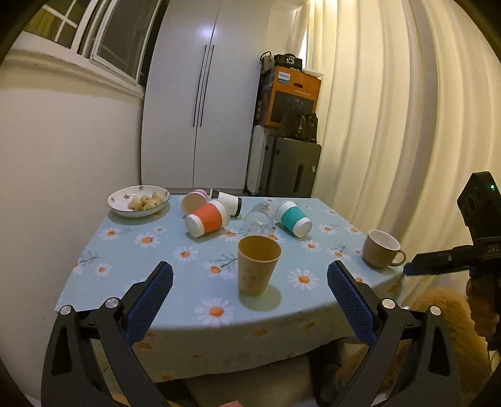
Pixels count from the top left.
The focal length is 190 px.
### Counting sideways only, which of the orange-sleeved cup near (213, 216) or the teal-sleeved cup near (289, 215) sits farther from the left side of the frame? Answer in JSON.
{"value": "the teal-sleeved cup"}

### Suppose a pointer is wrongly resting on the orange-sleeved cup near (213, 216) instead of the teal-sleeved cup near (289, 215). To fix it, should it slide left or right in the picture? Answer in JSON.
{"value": "right"}

